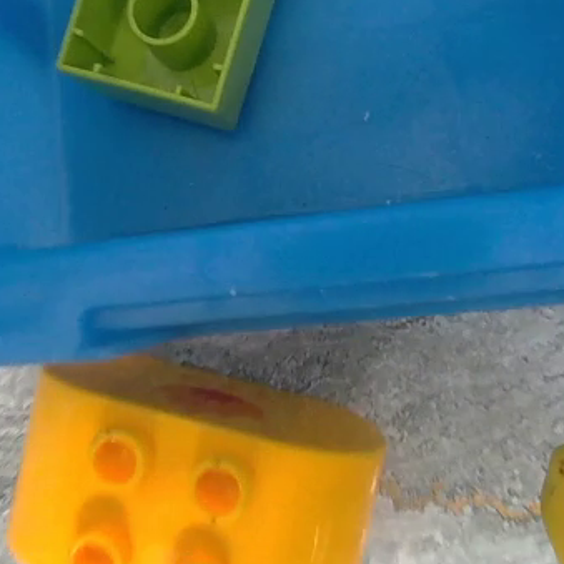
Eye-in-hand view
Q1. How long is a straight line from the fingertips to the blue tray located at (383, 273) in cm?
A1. around 3.9 centimetres

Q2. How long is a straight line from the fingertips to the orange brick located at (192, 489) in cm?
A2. around 0.5 centimetres

